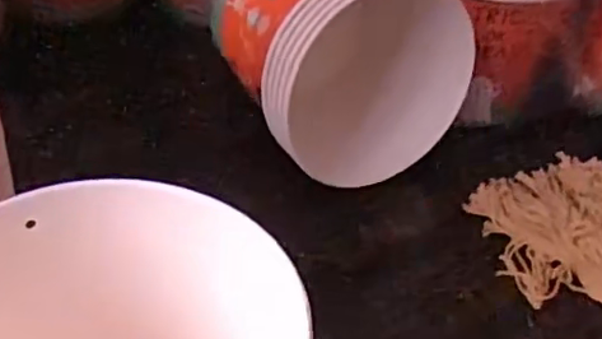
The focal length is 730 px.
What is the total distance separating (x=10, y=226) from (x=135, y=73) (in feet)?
1.182

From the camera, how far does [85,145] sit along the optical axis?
26.38 inches

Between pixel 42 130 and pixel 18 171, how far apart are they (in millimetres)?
41

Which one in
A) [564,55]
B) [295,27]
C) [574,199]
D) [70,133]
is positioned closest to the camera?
[295,27]

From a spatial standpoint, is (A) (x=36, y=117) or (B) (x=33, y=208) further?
(A) (x=36, y=117)

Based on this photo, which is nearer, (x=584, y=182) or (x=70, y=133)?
(x=584, y=182)

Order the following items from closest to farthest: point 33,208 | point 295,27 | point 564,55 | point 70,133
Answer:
point 33,208 < point 295,27 < point 564,55 < point 70,133

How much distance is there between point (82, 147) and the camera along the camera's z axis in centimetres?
67.0

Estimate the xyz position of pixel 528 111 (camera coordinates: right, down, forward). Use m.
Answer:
(0.197, -0.050, 0.620)

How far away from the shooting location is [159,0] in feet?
2.236

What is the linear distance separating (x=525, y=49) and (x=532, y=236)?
16.5 centimetres

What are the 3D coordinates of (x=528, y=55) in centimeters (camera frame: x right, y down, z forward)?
(19.0, -9.5, 59.6)

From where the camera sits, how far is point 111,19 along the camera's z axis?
26.47 inches

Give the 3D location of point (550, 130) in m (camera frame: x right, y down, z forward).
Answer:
(0.222, -0.035, 0.635)

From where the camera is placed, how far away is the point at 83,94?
670 millimetres

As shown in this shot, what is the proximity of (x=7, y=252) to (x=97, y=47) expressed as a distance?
1.184 ft

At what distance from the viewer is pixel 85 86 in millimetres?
670

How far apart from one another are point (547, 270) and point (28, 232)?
13.53 inches

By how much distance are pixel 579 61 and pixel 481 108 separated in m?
0.095

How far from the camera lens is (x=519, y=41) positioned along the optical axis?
23.29 inches

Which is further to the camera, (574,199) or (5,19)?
(5,19)

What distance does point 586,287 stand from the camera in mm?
497

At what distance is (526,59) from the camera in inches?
23.53
